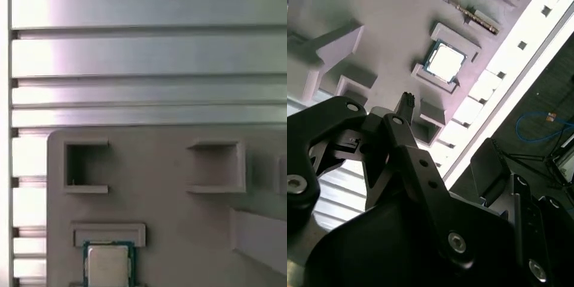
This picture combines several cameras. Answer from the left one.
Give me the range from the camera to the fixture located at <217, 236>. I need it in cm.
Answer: 30.7 centimetres.
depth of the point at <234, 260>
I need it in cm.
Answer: 30.7 centimetres.
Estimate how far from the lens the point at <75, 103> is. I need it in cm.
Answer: 31.3 centimetres.
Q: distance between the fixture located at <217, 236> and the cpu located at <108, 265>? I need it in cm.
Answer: 8.7 centimetres.
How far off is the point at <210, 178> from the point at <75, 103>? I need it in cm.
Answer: 12.2 centimetres.
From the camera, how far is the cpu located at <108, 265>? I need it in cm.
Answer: 28.4 centimetres.
